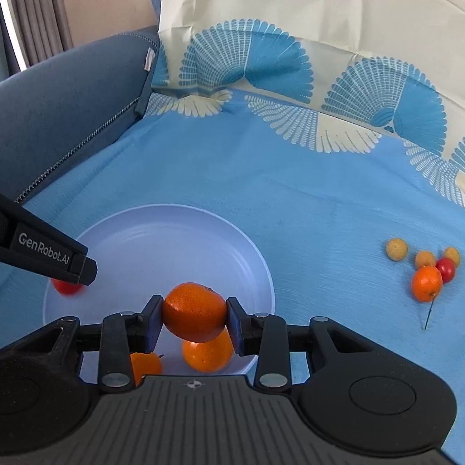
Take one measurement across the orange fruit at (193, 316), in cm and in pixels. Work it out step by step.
Physical size ≈ 2.8 cm
Endpoints: (186, 339), (203, 285)
Apparent size = sqrt((203 - 186)^2 + (339 - 285)^2) = 57 px
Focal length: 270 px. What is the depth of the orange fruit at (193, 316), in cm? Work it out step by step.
Depth = focal length * physical size / apparent size = 270 * 2.8 / 57 = 13.3 cm
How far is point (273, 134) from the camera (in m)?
0.391
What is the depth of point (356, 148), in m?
0.363
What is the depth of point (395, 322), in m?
0.195
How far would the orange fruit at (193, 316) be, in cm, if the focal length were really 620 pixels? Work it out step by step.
Depth = focal length * physical size / apparent size = 620 * 2.8 / 57 = 30.5 cm
